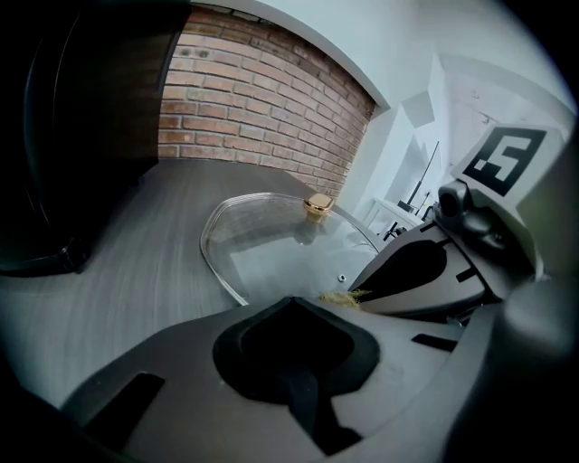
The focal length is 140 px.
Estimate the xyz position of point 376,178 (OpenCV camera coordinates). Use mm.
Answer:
(655, -393, 888)

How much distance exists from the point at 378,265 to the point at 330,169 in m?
0.94

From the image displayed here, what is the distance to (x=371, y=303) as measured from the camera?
85mm

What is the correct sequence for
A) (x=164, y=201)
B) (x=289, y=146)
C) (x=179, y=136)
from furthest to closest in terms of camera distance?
(x=289, y=146)
(x=179, y=136)
(x=164, y=201)

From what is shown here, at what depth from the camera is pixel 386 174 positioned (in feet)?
3.02

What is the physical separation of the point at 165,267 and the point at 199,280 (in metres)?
0.04

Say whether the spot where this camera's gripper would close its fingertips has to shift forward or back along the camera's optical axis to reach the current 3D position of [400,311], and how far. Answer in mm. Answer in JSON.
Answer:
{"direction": "back", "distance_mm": 45}

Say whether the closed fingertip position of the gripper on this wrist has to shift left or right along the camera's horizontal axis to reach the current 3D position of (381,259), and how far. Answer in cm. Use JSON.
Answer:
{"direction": "right", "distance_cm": 7.7}

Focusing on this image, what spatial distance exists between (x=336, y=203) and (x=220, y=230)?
111.1 cm

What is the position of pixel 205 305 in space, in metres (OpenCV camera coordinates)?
(-0.073, 0.065, 0.100)

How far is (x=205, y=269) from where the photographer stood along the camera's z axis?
12.8 centimetres

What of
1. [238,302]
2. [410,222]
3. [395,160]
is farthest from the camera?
[395,160]

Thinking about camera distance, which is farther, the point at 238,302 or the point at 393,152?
the point at 393,152

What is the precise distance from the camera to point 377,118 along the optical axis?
71.6cm

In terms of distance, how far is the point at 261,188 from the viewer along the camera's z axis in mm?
369

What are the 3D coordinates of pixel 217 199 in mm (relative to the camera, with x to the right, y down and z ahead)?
(-144, -63, 252)

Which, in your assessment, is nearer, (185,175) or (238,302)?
(238,302)

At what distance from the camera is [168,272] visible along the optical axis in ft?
0.36

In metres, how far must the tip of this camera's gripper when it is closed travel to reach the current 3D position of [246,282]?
0.06

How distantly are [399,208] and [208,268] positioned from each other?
1.39 metres

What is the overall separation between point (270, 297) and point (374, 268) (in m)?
0.11

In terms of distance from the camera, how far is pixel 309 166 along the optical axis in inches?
31.54

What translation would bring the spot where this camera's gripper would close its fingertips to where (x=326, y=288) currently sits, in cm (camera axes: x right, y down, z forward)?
(3.6, 1.6, 4.3)

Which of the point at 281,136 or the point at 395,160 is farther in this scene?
the point at 395,160

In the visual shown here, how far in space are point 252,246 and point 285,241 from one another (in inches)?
1.97

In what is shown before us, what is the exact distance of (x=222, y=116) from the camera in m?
0.43

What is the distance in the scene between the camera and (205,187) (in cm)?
28.3
